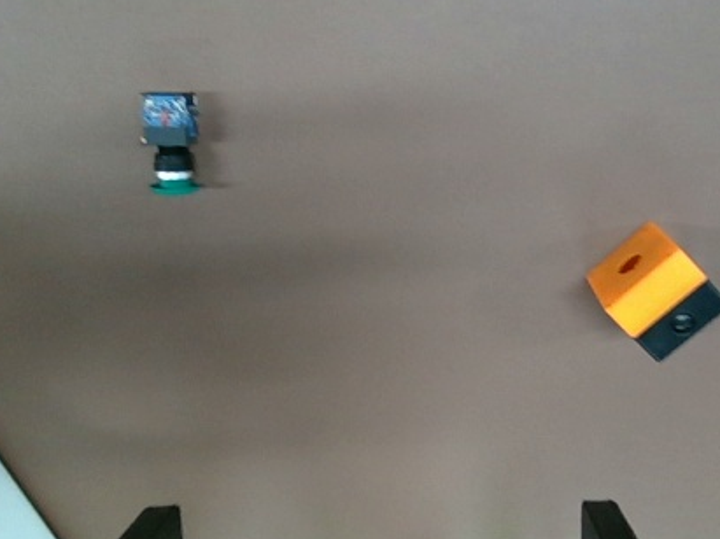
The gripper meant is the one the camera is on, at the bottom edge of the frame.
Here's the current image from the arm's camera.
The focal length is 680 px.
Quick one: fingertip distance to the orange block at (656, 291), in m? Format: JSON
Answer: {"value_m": 0.393}
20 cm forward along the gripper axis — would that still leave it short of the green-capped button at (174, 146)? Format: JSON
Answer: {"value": true}
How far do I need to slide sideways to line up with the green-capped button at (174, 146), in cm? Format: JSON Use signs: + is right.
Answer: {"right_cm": -18.3}
